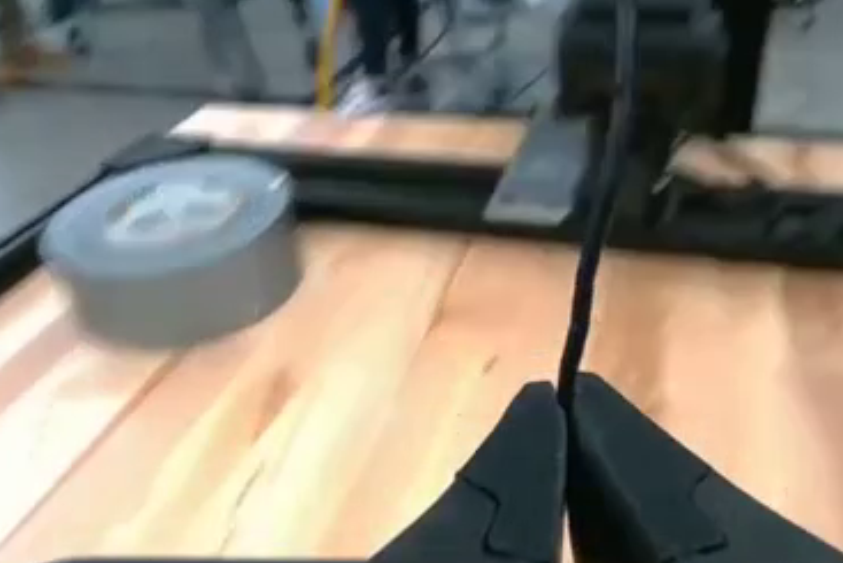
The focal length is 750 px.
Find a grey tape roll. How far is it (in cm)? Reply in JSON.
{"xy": [168, 253], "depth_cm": 39.2}
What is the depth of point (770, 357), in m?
0.380
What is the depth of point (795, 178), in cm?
53.0
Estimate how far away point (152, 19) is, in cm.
337.6
